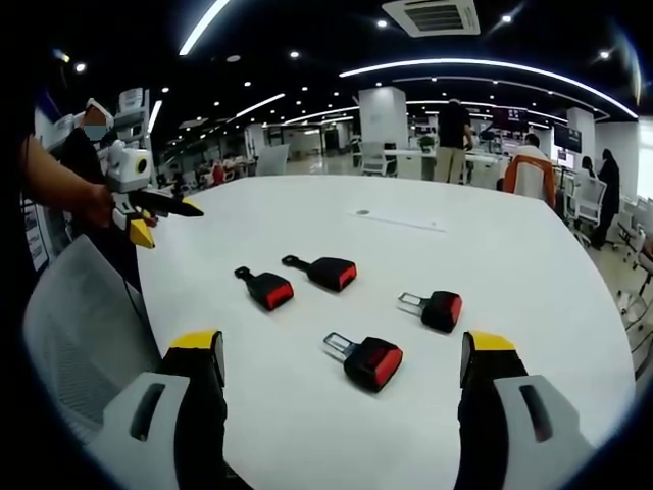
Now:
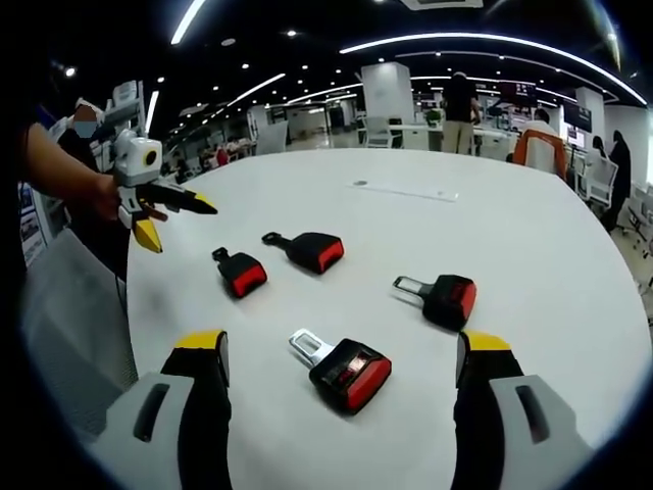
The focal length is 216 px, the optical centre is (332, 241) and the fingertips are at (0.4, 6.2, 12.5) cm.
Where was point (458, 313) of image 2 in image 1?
[449, 319]
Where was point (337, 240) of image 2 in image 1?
[351, 264]
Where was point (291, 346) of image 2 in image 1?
[325, 345]
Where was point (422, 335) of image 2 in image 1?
[422, 335]
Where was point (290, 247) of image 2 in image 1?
[310, 269]
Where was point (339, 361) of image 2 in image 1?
[367, 351]
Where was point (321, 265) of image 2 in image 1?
[340, 285]
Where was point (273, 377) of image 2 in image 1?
[310, 370]
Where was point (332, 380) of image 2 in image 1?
[364, 364]
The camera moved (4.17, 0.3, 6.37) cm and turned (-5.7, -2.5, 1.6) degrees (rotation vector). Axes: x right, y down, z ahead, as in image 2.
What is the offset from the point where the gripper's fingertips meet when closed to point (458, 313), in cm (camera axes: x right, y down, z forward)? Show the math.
Same point in image 1: (449, 319)
Lens distortion: too large to triangulate
Estimated depth ~ 16.1 cm
Right of the camera ~ 11.3 cm
Down from the camera ~ 6.5 cm
Offset = (right, down, depth) - fingertips = (11.3, 6.5, 16.1) - (0.4, 6.2, 12.5) = (10.9, 0.3, 3.6) cm
Would closing now pinch that exact spot? no
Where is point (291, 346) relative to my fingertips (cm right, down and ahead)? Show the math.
Same point in image 1: (325, 345)
Lens distortion: too large to triangulate
Estimated depth ~ 18.8 cm
Right of the camera ~ -4.0 cm
Down from the camera ~ 10.2 cm
Offset = (right, down, depth) - fingertips = (-4.0, 10.2, 18.8) - (0.4, 6.2, 12.5) = (-4.4, 4.0, 6.3) cm
Would closing now pinch that exact spot? no
